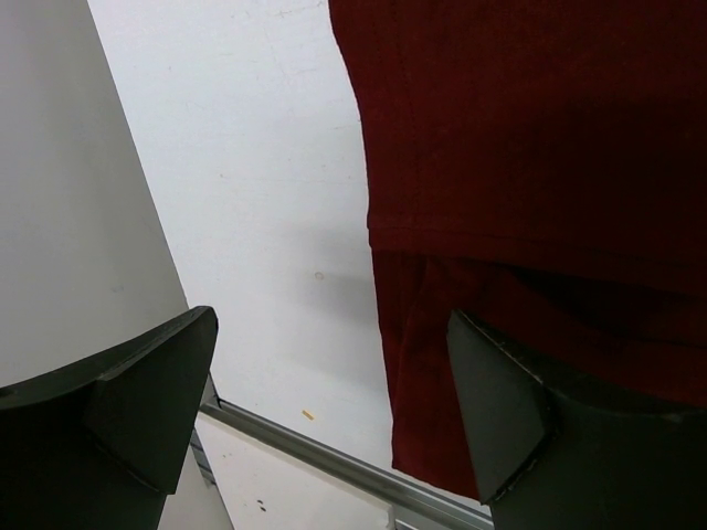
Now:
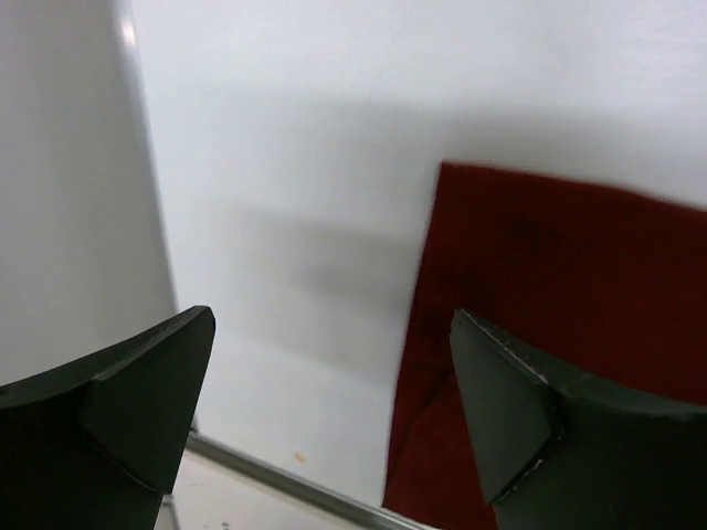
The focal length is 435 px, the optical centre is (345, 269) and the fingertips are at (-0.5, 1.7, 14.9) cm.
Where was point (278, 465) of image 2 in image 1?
[295, 429]
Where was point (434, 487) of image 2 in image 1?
[440, 437]
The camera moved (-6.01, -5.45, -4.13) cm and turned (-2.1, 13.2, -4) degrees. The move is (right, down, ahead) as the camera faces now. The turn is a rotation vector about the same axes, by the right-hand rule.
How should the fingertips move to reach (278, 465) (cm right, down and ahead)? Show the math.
Same point in image 1: (295, 429)
Lens distortion: small
With the camera's turn undone = (295, 429) rotated by (2.1, -13.2, 4) degrees = (179, 412)
Parallax in x = 179 - 278 = -99 px
Pixels from centre = 179 - 345 = -166 px
Depth = (focal length × move right - pixels from centre × move ahead) / parallax = (435 × (-6.01) - (-166) × (-4.13)) / (-99) = (-2614.35 - 685.58) / (-99) = -3299.93 / (-99) = 33.3 cm
Right of the camera = (x - centre x) × depth / focal length = (278 - 345) × 33.3 / 435 = -5.1 cm
Down from the camera = (y - centre y) × depth / focal length = (465 - 269) × 33.3 / 435 = 15.0 cm
Offset = (right, down, depth) - fingertips = (-5.1, 15.0, 33.3) - (-0.5, 1.7, 14.9) = (-4.6, 13.3, 18.4) cm
Would the fingertips close on that exact spot? no
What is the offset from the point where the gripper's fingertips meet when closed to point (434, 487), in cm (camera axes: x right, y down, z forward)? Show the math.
Same point in image 1: (440, 437)
Lens distortion: small
With the camera's turn undone = (440, 437) rotated by (2.1, -13.2, 4) degrees = (327, 418)
Parallax in x = 327 - 434 = -107 px
Pixels from centre = 327 - 345 = -18 px
Depth = (focal length × move right - pixels from centre × move ahead) / parallax = (435 × (-6.01) - (-18) × (-4.13)) / (-107) = (-2614.35 - 74.34) / (-107) = -2688.69 / (-107) = 25.1 cm
Right of the camera ≈ 5.2 cm
Down from the camera ≈ 12.8 cm
Offset = (right, down, depth) - fingertips = (5.2, 12.8, 25.1) - (-0.5, 1.7, 14.9) = (5.7, 11.1, 10.2) cm
Would the fingertips close on that exact spot? no
